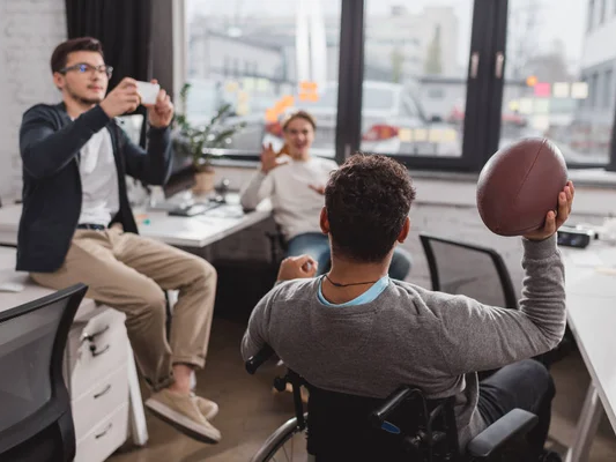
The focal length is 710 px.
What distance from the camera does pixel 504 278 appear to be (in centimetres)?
212

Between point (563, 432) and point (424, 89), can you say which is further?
point (424, 89)

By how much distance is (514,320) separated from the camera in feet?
4.16

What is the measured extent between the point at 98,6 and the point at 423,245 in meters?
2.51

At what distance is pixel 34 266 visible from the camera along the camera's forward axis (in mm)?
2218

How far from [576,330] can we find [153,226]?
1809 mm

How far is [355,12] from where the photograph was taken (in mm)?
3891

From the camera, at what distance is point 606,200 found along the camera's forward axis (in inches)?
141

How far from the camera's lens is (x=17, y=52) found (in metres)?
3.98

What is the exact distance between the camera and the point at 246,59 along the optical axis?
13.6 feet

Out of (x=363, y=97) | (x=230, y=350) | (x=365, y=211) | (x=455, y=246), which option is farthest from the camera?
(x=363, y=97)

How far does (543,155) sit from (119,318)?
1558 mm

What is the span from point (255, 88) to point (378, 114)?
744mm

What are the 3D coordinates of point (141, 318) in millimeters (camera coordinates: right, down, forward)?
(-547, 287, 2314)

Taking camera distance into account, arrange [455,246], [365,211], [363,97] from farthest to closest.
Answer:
[363,97] → [455,246] → [365,211]

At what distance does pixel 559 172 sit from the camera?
1275 mm

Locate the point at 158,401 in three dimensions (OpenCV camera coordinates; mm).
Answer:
(-487, 556, 2299)

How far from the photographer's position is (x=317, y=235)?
3358mm

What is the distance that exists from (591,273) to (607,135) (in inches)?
63.3

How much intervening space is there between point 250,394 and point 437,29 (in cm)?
222

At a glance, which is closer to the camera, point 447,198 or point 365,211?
point 365,211

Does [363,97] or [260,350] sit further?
[363,97]

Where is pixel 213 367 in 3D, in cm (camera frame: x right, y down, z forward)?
(-43, 62, 317)
